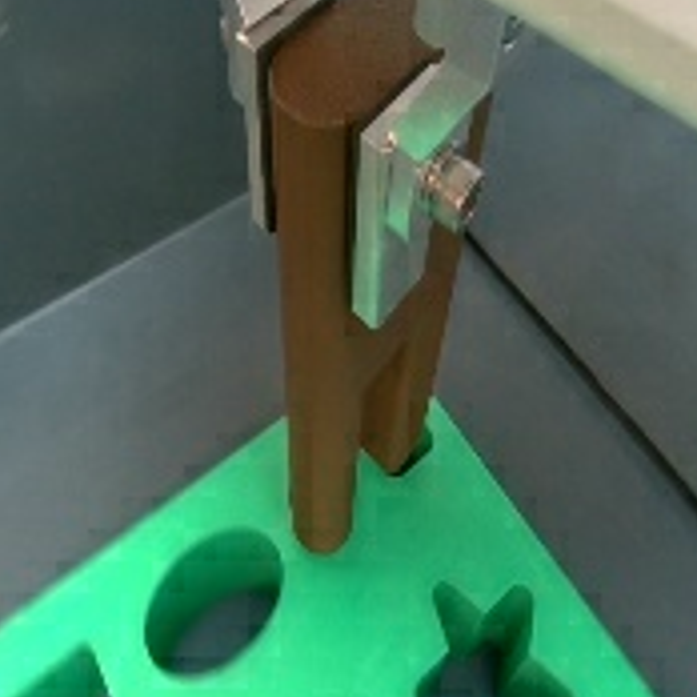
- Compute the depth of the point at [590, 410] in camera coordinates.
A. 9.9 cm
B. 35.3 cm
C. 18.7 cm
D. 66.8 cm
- B
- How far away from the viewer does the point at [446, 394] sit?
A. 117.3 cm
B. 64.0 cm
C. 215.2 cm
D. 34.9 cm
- D
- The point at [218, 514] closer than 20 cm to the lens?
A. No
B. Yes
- A
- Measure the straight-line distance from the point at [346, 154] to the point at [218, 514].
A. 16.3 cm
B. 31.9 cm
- A
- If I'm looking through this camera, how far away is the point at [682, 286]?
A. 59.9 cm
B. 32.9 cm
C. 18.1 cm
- B
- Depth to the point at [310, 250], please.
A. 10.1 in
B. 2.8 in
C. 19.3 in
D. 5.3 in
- D
